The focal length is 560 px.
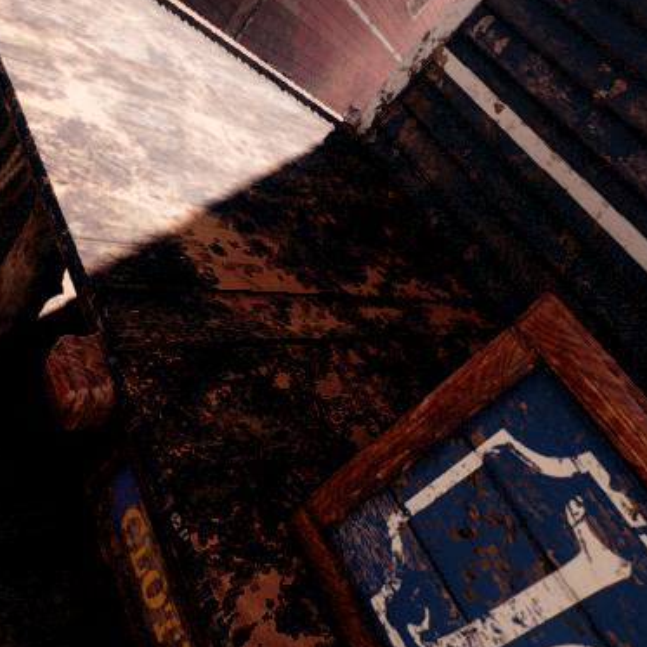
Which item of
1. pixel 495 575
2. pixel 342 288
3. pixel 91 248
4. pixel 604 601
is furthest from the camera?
pixel 342 288

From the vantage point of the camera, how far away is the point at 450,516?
3.99 feet

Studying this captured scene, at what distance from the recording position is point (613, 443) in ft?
3.34

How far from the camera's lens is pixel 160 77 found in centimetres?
307

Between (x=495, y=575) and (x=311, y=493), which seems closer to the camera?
(x=495, y=575)

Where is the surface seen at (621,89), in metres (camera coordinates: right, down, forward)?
(1.67, -1.29, 3.04)

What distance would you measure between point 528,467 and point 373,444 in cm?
37

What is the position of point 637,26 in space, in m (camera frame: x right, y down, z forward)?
(1.75, -1.64, 3.05)

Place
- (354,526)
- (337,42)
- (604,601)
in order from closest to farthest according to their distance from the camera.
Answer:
(604,601)
(354,526)
(337,42)

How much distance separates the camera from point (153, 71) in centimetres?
307

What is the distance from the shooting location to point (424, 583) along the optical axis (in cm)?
123

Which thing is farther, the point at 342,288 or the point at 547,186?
the point at 547,186

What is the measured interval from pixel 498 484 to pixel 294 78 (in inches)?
456

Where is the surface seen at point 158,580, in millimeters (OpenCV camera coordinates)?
(-530, 841, 1811)

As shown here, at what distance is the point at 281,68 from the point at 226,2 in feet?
7.09

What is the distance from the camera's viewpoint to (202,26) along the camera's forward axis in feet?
12.8

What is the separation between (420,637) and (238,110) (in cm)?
295

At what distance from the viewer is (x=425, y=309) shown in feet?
9.17

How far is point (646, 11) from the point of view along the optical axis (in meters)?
3.02

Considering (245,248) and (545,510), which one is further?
(245,248)

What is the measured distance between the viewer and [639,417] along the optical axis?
1.00 metres

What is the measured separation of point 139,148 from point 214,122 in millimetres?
697

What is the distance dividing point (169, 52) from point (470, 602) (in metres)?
3.32
